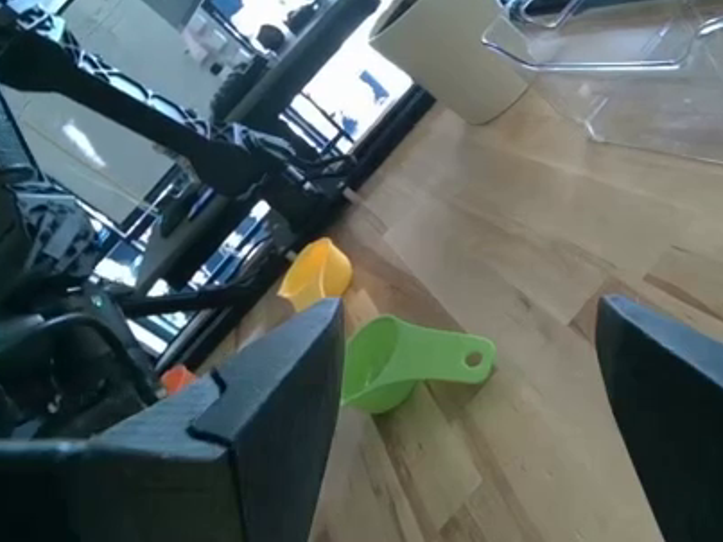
- Swiping the yellow cup near [316, 279] away from the gripper: right or left, from the camera's view?
- Left.
- Suppose a laser rangefinder on the camera measures both. Which reflection returns later, the green cup near [400, 352] or the yellow cup near [316, 279]?
- The yellow cup.
- Which gripper side, right or left, should face away from the yellow cup near [316, 279] for a sideways push, as the camera sees it?
- Right.
